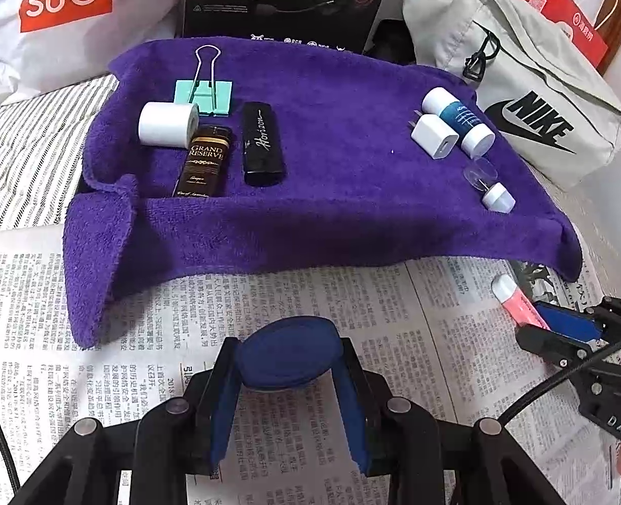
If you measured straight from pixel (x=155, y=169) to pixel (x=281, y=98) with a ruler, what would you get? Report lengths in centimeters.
12.5 cm
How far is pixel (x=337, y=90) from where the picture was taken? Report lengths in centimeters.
26.4 cm
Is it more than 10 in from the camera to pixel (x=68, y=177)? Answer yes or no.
no
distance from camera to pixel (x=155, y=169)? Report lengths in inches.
6.4 in
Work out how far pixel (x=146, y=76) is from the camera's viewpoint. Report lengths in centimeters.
18.1 cm
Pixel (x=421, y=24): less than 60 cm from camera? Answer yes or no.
yes
